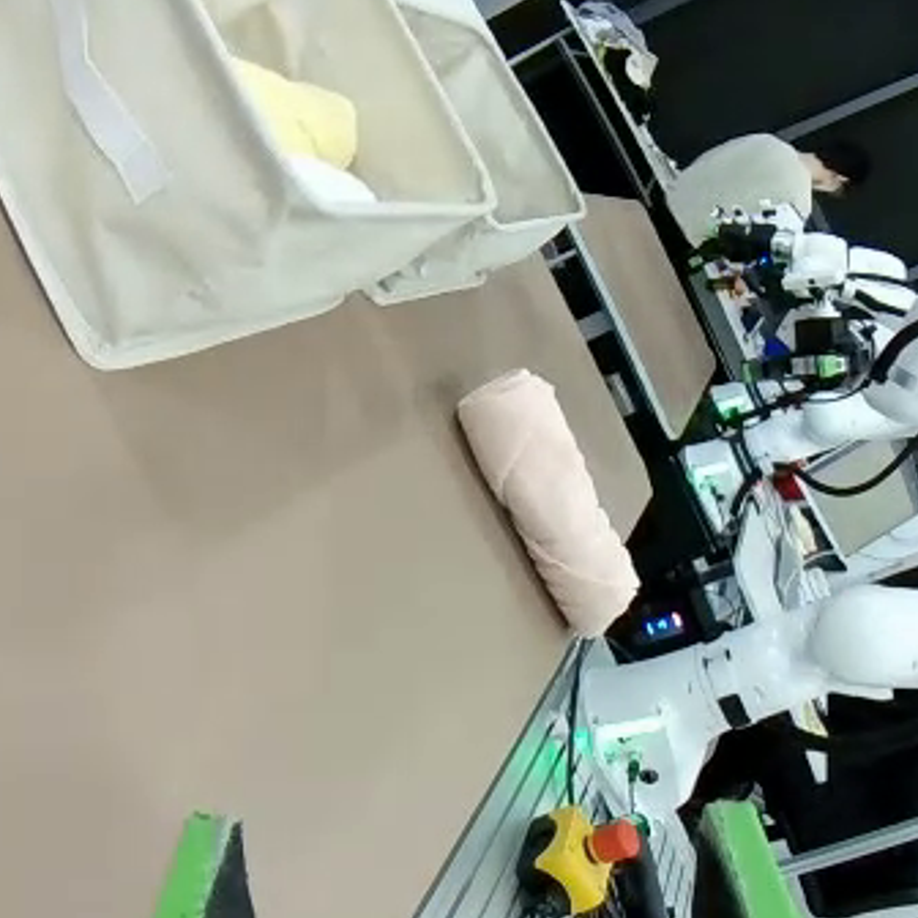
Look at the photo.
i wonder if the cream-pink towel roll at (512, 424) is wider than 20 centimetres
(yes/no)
no

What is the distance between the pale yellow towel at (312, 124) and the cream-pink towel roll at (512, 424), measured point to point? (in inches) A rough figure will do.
I'd say 11 inches.

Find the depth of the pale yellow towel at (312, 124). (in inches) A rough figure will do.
That's 23 inches.

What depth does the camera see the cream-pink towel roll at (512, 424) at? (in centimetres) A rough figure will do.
Depth: 75 centimetres.

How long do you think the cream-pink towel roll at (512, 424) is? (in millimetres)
I'd say 215 millimetres.

